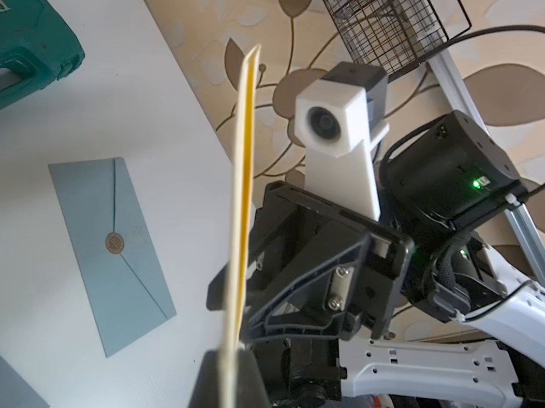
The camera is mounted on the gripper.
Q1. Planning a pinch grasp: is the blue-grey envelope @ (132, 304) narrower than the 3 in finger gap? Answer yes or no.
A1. no

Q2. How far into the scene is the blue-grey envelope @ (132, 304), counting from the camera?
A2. approximately 16.8 in

